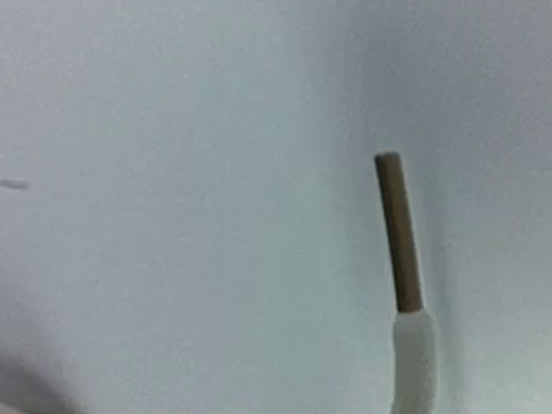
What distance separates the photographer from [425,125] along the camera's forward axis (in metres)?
0.157

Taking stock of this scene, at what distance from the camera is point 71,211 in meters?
0.221

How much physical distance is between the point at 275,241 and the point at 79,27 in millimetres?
93

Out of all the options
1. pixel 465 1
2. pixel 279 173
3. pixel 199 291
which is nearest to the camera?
pixel 465 1

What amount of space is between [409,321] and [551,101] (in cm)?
6.4

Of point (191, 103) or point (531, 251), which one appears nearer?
point (531, 251)

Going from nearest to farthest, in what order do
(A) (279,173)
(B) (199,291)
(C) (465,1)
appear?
(C) (465,1), (A) (279,173), (B) (199,291)

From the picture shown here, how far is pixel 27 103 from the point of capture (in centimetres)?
22.4

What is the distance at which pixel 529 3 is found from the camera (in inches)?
5.51

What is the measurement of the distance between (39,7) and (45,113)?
0.116 feet

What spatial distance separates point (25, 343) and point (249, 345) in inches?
4.10

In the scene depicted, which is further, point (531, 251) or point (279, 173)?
point (279, 173)

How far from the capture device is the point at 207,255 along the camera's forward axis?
19.5 cm

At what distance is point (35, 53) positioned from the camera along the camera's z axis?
0.717 ft

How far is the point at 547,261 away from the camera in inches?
5.81

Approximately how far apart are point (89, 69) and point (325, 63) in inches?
3.19

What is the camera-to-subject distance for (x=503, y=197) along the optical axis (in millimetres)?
150

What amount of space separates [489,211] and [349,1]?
0.198 ft

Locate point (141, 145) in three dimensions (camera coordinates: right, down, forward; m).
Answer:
(-0.040, -0.018, 0.201)

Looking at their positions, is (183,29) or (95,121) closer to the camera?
(183,29)

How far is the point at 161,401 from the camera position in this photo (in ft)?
0.709

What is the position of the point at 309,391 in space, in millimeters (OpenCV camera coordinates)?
(9, 51, 186)

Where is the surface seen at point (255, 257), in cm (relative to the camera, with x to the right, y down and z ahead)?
(-0.6, 1.4, 18.7)
